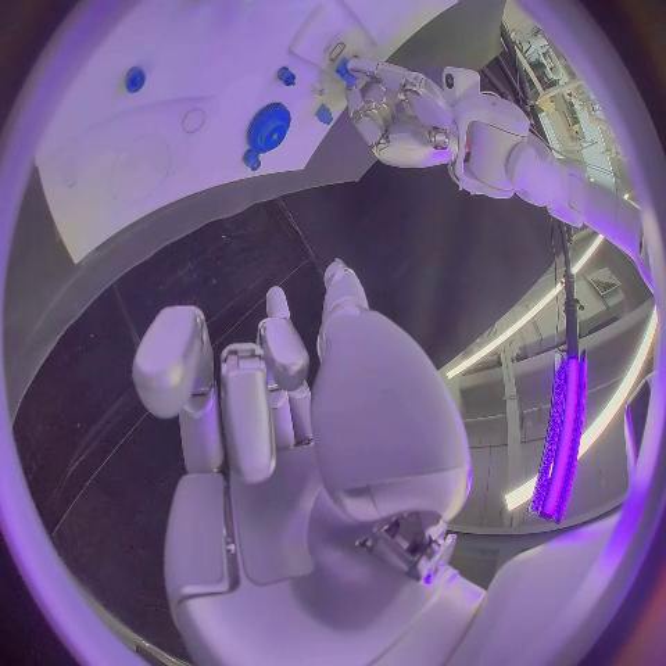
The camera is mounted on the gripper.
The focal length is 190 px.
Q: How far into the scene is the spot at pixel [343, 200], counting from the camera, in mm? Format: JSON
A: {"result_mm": 801}
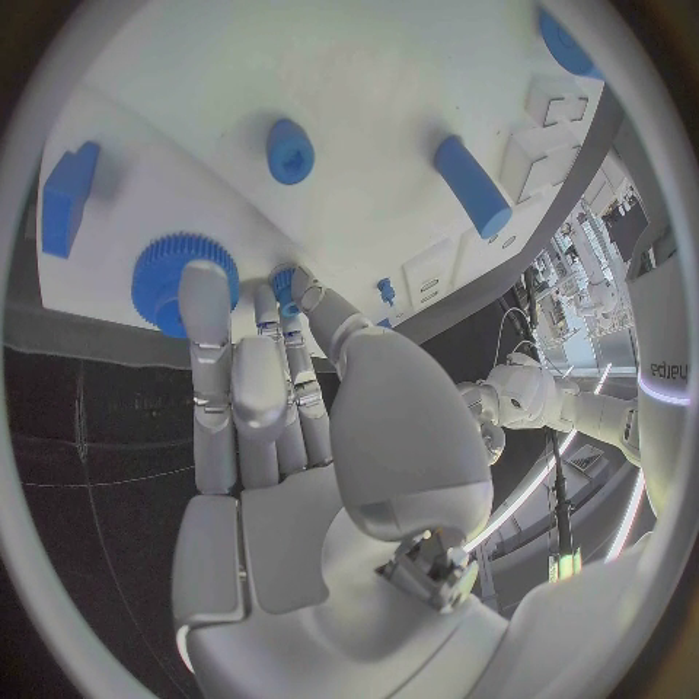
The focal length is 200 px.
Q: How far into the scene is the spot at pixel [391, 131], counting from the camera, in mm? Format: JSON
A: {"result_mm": 55}
